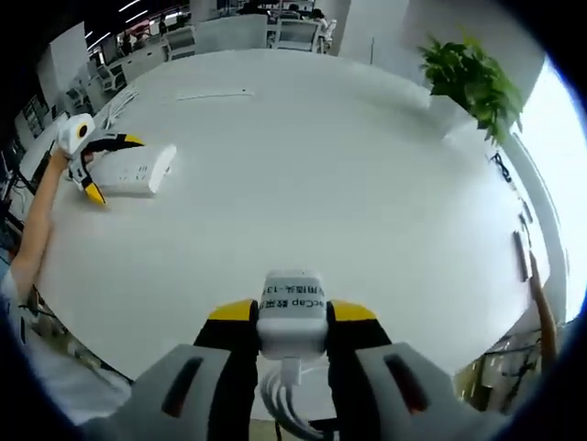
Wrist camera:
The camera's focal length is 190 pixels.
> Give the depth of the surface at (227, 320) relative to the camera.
0.082 m
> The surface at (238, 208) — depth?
0.249 m
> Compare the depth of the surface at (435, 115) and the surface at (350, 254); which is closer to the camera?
The surface at (350, 254)
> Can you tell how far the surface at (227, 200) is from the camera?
0.252 m
